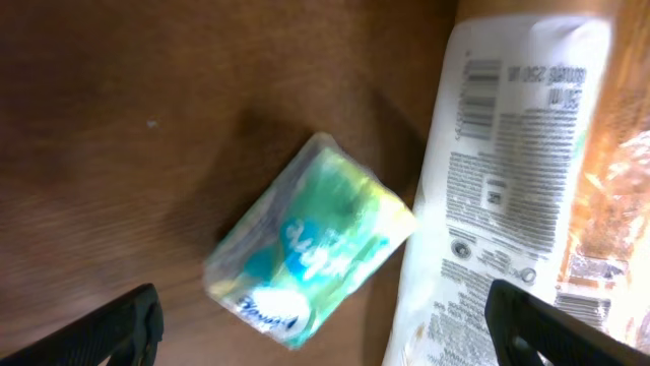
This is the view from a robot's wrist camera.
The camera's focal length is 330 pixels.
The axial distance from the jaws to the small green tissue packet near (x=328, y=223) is 2.7 cm.
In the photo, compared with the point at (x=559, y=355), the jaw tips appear higher.
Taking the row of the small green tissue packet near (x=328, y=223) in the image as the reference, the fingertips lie below it.
